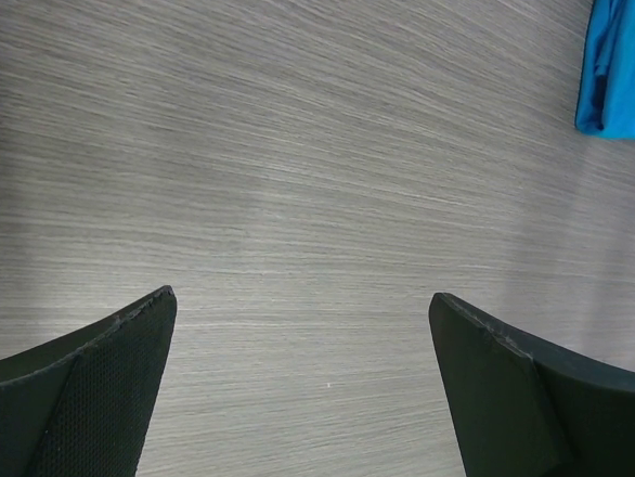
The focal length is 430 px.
Query: depth check: pixel (401, 228) vs pixel (91, 152), which is farther
Result: Probably pixel (401, 228).
Query: What's the z-distance of pixel (37, 105) from the camera? Give it in millimeters.
Result: It's roughly 202 mm from the lens.
Query: the camera and pixel (1, 308) less than 100 mm apart?
Result: no
